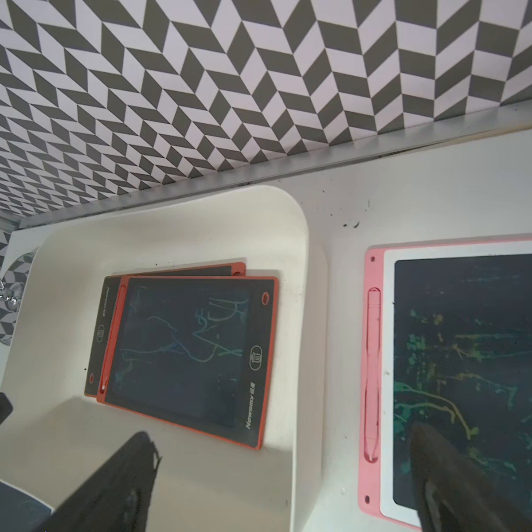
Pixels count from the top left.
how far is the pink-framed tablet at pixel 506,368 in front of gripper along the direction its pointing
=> 9.3 cm
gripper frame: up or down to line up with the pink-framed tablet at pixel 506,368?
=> down
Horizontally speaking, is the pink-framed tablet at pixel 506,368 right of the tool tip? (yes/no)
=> yes
